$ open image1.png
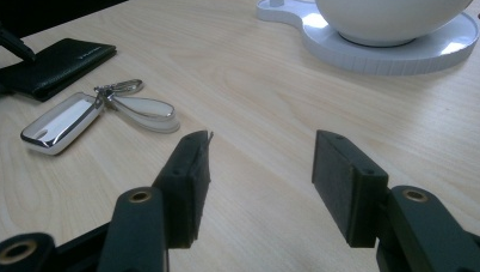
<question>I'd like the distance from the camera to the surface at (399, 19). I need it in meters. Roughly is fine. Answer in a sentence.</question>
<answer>The surface at (399, 19) has a depth from the camera of 0.20 m.</answer>
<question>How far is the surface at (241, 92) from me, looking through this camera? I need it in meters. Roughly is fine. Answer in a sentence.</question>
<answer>The distance between the lens and the surface at (241, 92) is 0.24 m.</answer>
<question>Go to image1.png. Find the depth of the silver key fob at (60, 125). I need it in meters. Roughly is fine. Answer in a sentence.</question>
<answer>The silver key fob at (60, 125) is at a depth of 0.21 m.</answer>
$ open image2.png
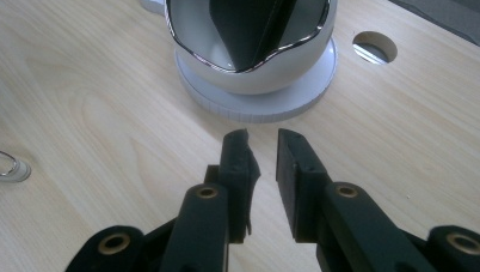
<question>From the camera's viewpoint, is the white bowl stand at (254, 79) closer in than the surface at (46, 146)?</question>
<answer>yes</answer>
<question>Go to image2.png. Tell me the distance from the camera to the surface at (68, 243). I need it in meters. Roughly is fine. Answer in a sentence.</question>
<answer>In camera coordinates, the surface at (68, 243) has a depth of 0.20 m.</answer>
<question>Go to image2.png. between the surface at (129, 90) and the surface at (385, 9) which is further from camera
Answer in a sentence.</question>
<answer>Ranking the surface at (129, 90) and the surface at (385, 9) by depth, the farther comes out as the surface at (385, 9).</answer>
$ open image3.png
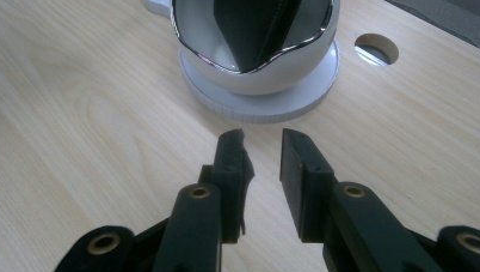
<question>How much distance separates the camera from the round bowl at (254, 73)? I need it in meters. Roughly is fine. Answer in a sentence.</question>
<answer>The distance from the camera to the round bowl at (254, 73) is 0.18 m.</answer>
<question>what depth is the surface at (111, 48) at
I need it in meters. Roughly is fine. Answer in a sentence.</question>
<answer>The estimated depth of the surface at (111, 48) from the camera is 0.28 m.</answer>
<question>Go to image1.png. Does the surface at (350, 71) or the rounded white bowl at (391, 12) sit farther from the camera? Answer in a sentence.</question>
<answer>Comparing the rounded white bowl at (391, 12) and the surface at (350, 71), the more distant object is the surface at (350, 71).</answer>
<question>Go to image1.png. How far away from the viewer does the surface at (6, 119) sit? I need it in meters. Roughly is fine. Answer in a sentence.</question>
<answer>The scene depth at the surface at (6, 119) is 0.26 m.</answer>
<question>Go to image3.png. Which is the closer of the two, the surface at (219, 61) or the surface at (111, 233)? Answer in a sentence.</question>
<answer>When the surface at (219, 61) and the surface at (111, 233) are compared by distance to the camera, the closer is the surface at (111, 233).</answer>
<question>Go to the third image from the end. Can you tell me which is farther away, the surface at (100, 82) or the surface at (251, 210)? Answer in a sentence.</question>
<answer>Of the two, the surface at (100, 82) and the surface at (251, 210), the farther is the surface at (100, 82).</answer>
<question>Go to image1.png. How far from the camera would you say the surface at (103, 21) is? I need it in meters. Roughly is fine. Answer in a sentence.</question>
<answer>Relative to the camera, the surface at (103, 21) sits at a depth of 0.43 m.</answer>
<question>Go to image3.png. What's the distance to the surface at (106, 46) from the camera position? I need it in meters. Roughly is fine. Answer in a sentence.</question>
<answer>The distance from the camera to the surface at (106, 46) is 0.29 m.</answer>
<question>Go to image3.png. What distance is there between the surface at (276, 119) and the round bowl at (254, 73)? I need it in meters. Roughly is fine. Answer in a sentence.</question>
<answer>Going straight from the surface at (276, 119) to the round bowl at (254, 73) covers 0.07 m.</answer>
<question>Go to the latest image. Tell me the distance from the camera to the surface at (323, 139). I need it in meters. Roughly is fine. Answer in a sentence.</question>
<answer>Along the camera's viewing axis, the surface at (323, 139) is 0.24 m out.</answer>
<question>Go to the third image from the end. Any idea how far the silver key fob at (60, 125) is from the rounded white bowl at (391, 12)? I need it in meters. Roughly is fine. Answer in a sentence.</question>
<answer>The distance separating the silver key fob at (60, 125) and the rounded white bowl at (391, 12) is roughly 0.28 m.</answer>
